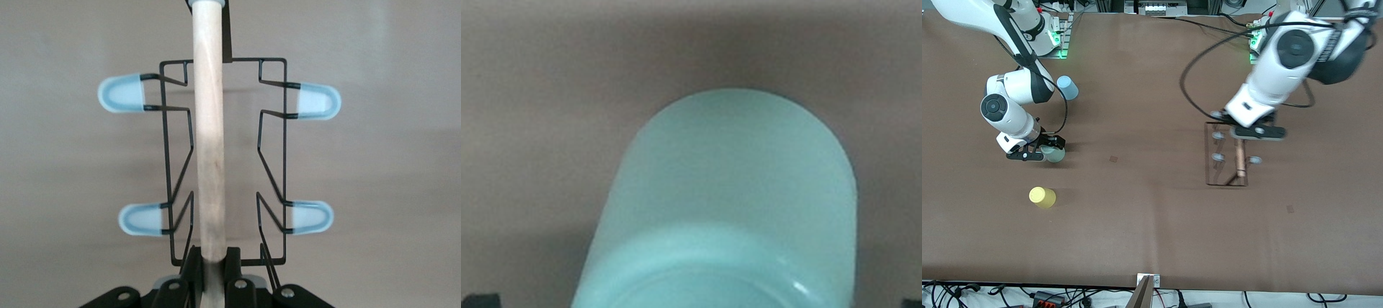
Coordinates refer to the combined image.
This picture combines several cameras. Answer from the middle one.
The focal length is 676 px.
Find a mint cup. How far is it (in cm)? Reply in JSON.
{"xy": [722, 303], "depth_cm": 12.5}
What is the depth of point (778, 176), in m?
0.155
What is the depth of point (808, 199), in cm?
15.3
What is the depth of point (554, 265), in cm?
21.5
